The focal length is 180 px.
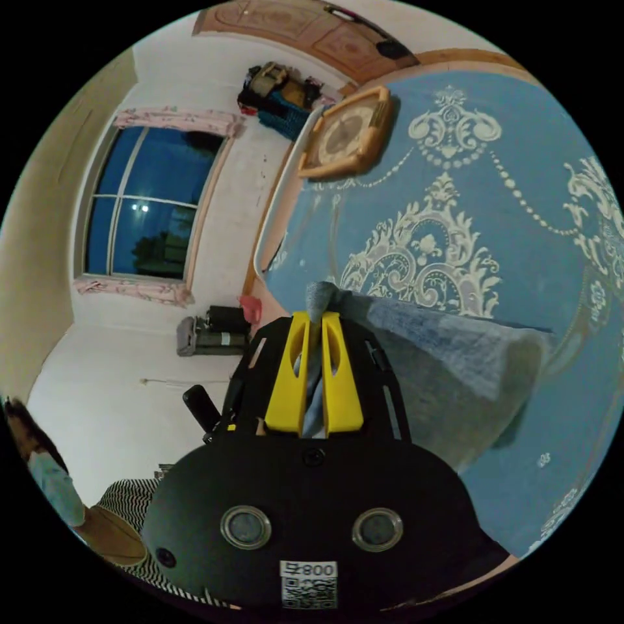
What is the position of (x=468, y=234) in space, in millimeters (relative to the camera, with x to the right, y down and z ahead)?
(307, -166, 259)

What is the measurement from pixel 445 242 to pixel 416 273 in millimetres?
94

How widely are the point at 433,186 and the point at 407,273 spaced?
0.23m

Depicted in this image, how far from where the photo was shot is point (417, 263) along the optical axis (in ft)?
1.18

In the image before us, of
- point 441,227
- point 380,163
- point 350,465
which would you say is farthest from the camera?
point 380,163

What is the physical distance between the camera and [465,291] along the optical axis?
0.27m

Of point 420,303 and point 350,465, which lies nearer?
point 350,465

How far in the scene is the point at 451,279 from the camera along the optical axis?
0.29 m

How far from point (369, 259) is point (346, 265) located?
0.09m

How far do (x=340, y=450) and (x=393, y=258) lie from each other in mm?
450

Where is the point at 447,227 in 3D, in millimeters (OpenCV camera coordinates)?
(283, -191, 297)

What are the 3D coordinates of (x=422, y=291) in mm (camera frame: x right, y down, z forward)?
(232, -57, 345)

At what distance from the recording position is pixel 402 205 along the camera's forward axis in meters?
0.39

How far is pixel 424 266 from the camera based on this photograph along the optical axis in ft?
1.13

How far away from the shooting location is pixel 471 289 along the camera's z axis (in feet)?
0.85

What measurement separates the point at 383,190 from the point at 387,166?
0.09 meters

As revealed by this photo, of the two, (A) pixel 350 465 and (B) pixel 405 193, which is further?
(B) pixel 405 193

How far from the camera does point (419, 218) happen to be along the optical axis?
1.150 ft

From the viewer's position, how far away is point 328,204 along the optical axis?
64.9 centimetres

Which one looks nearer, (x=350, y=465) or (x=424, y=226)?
(x=350, y=465)

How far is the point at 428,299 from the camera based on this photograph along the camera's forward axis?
33.4 centimetres

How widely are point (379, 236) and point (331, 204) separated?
31.7 centimetres

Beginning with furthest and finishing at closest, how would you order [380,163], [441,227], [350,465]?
[380,163]
[441,227]
[350,465]
